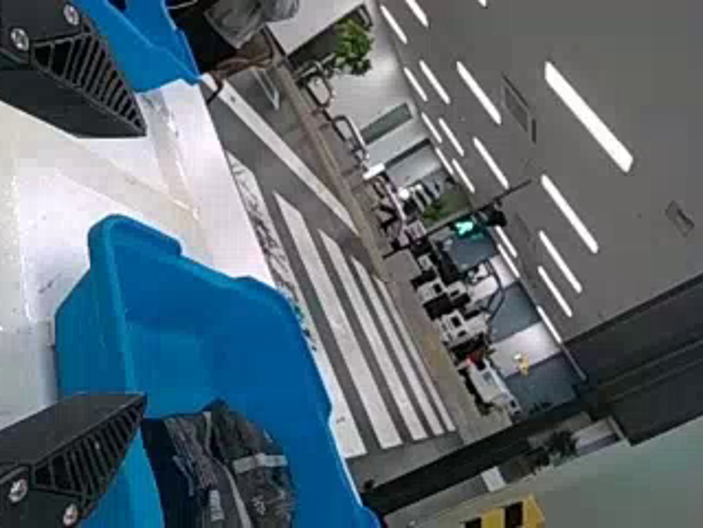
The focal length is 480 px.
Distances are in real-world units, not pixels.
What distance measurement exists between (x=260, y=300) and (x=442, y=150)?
786.9cm

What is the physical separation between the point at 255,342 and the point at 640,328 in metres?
1.463

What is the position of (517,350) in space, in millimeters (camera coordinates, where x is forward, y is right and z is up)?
(9729, 3267, -1728)

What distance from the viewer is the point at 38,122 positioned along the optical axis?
376 millimetres

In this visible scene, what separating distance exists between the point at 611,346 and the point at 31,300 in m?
1.618

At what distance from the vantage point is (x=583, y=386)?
149.3cm

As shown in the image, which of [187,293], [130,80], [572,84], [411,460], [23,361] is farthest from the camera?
[572,84]

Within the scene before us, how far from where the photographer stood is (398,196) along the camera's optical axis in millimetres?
7896

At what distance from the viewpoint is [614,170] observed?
15.124 feet

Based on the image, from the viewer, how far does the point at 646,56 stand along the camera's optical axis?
126.09 inches

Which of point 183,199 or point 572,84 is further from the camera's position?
point 572,84

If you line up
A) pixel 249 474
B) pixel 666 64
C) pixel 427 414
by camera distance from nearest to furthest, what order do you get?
pixel 249 474 < pixel 666 64 < pixel 427 414

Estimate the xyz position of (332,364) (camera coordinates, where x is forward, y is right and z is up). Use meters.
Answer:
(3.147, -0.130, -0.659)

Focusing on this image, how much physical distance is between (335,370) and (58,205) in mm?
2862

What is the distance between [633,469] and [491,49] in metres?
5.100

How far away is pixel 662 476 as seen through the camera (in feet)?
6.400

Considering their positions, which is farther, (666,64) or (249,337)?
(666,64)

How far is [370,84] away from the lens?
762.1 cm

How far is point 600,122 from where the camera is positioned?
428.1cm

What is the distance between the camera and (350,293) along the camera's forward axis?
4.636 m

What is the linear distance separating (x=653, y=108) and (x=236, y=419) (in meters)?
4.025

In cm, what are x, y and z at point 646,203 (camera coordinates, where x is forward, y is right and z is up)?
(437.4, 259.2, 53.3)

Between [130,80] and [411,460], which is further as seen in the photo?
[411,460]
